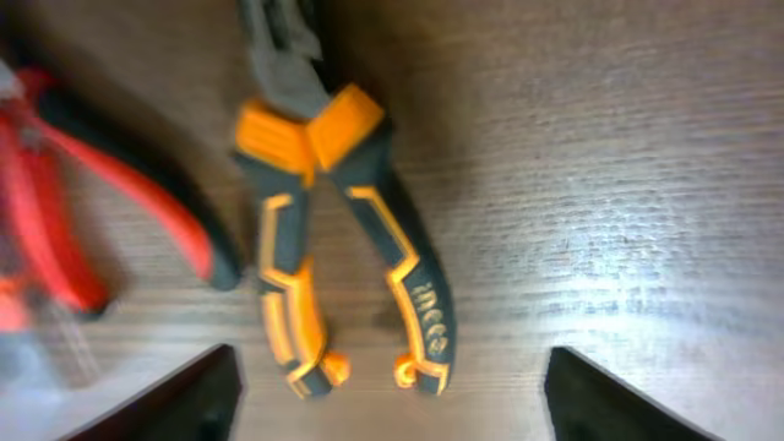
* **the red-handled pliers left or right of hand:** Left.
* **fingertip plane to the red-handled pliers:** 4.0 cm.
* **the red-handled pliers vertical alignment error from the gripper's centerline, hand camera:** Up by 4.9 cm.
